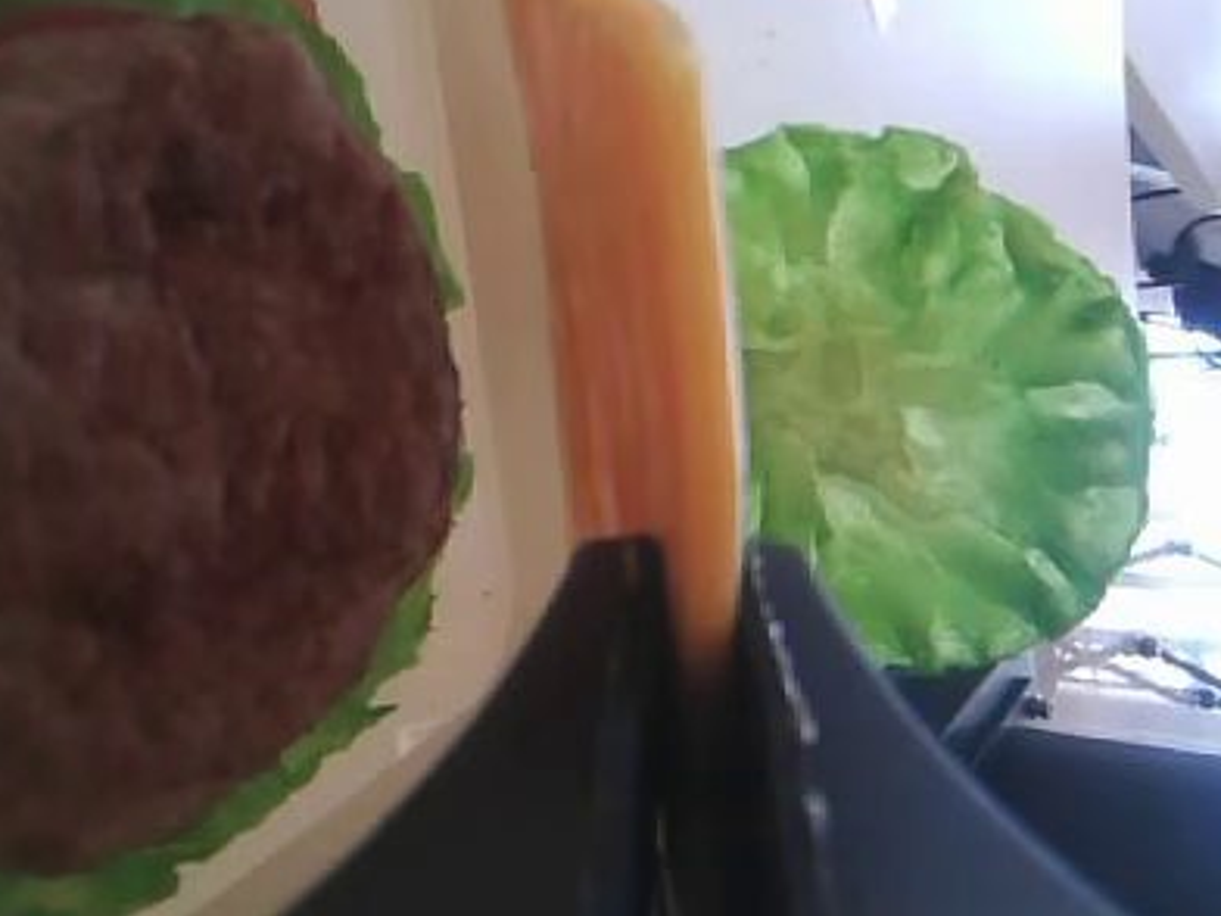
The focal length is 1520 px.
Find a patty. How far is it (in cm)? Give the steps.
Pixel: (85, 447)
Opposite edges: (82, 869), (112, 15)
Size in pixels = sqrt((112 - 82)^2 + (869 - 15)^2) = 855 px
Actual size ≈ 8.8 cm
Depth = focal length * actual size / size in pixels = 1520 * 8.8 / 855 = 15.6 cm
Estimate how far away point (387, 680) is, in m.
0.22
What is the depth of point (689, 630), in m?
0.10
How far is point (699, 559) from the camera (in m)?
0.10
